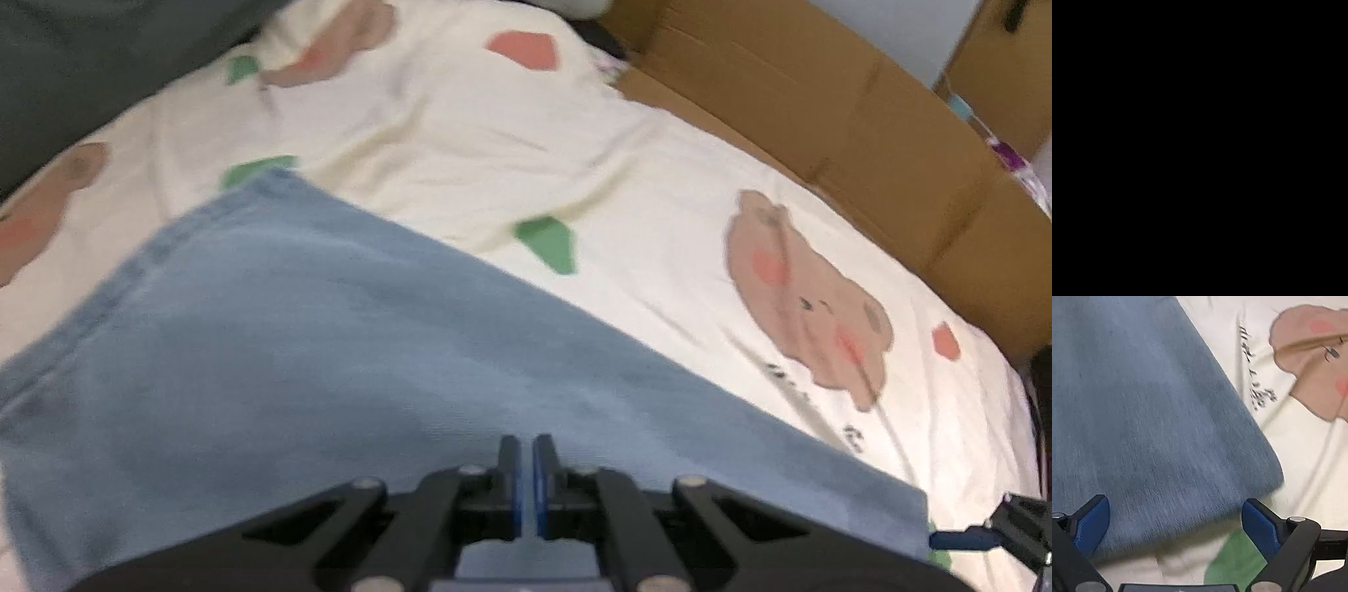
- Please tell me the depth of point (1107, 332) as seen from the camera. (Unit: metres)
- 0.222 metres
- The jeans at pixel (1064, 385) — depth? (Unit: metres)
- 0.197 metres
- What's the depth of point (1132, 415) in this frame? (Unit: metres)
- 0.184 metres
